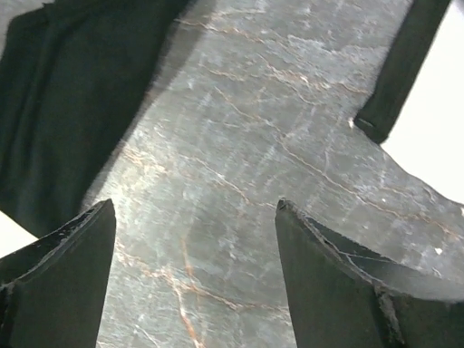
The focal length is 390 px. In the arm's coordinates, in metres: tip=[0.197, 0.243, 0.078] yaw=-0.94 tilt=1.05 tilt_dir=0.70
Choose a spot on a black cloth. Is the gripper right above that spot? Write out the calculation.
Black cloth: at (80, 58)
Spot straight below the gripper: (212, 214)
Error right in the image ≈ -0.074 m
Error up in the image ≈ 0.089 m
Image right, in the arm's axes = (cos(yaw), sin(yaw)) = (cos(-0.94), sin(-0.94)) = (0.590, -0.808)
Image up, in the arm's axes = (-sin(yaw), cos(yaw)) = (0.808, 0.590)
Move = error right × image right + error up × image up = -0.074 × (0.590, -0.808) + 0.089 × (0.808, 0.590) = (0.028, 0.112) m
Goal = tip + move = (0.197, 0.243) + (0.028, 0.112) = (0.225, 0.355) m
Distance to move = √(0.028² + 0.112²) = 0.115 m
Lined up (within 0.02 m)? 0.115 ≥ 0.02, so no
